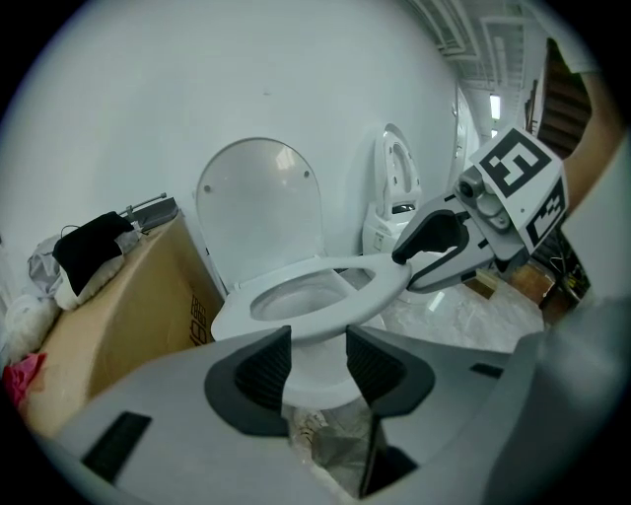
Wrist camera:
From the camera's viewpoint, the farther of point (316, 153) and the lid @ (261, 213) is point (316, 153).
A string stretched from point (268, 245) to the lid @ (261, 213) would measure 10 cm.
The camera's distance to point (301, 267) comes out to 50 cm.
When point (261, 135) and point (330, 177) are compared by camera distance, the farther is point (330, 177).
